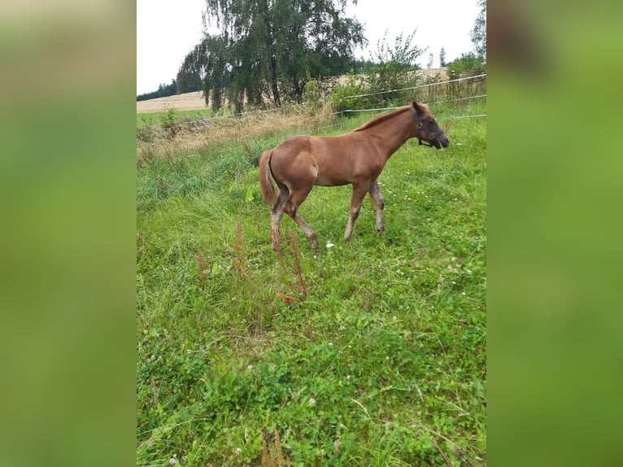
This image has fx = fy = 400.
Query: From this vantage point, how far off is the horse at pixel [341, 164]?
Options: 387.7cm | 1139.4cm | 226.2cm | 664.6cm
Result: 387.7cm
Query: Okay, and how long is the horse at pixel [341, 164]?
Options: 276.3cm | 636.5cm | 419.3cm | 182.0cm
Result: 182.0cm
